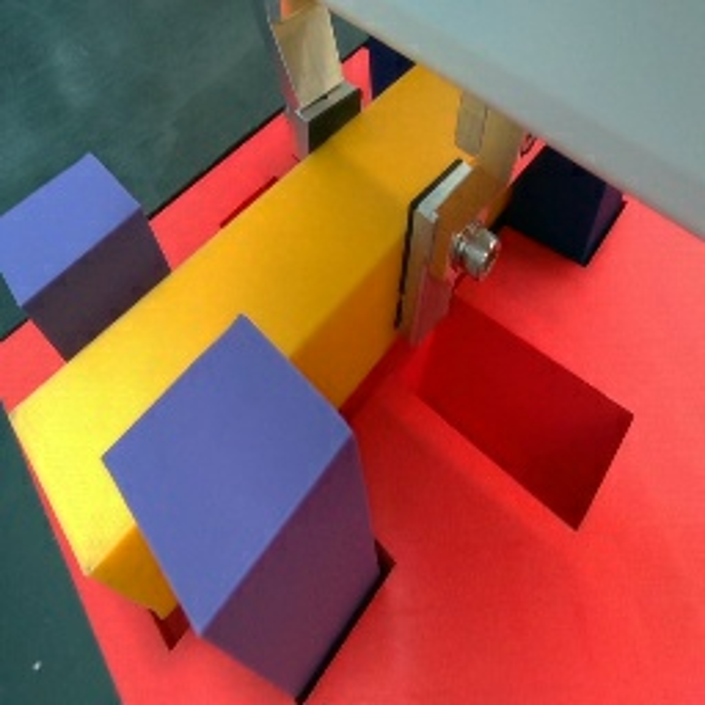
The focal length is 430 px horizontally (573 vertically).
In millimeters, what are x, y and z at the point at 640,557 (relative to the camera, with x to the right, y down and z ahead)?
(71, 36, 102)

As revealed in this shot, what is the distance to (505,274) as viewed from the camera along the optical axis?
15.3 cm

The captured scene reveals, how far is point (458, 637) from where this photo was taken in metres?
0.100

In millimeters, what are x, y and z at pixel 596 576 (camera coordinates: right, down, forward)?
(60, 40, 102)

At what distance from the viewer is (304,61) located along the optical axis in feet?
0.404

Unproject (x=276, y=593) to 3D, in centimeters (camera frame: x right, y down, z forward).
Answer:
(-1.1, 2.9, 7.0)

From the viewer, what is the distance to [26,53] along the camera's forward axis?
0.270 meters

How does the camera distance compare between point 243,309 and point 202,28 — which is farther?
point 202,28

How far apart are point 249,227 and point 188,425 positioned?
0.054m

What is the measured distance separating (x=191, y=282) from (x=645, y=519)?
0.398ft

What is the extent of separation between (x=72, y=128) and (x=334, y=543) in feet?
0.980

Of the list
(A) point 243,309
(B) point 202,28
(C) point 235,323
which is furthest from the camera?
(B) point 202,28

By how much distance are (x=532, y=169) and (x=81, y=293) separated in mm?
138

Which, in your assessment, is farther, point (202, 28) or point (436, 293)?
point (202, 28)

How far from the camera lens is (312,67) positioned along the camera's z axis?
125 millimetres

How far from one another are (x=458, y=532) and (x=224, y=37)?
324 mm

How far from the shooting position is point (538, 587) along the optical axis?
102 mm

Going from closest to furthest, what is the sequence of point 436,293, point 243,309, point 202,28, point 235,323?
point 235,323 → point 243,309 → point 436,293 → point 202,28

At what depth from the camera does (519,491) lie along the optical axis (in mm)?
114

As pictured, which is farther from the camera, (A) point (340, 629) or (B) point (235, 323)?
(A) point (340, 629)

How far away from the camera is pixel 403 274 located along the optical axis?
121mm

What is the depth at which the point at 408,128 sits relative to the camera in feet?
0.434

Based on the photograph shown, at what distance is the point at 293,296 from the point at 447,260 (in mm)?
41
